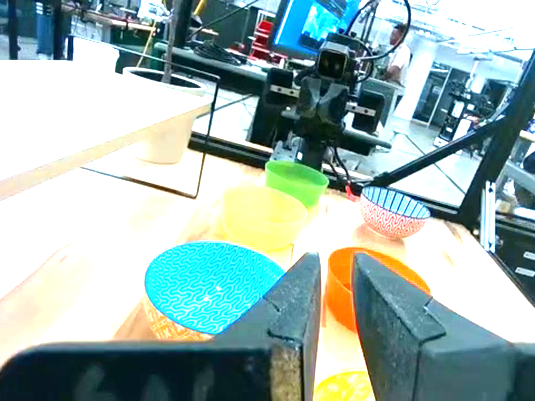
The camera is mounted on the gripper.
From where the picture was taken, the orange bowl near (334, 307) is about 37.7 cm away.
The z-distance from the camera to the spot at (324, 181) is 65.1 cm.
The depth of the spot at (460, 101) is 353.3 cm.
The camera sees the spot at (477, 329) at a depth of 5.8 cm.
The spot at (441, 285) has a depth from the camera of 47.8 cm.
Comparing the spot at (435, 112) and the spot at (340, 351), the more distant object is the spot at (435, 112).
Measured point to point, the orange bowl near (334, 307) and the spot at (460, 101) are 386.1 cm apart.
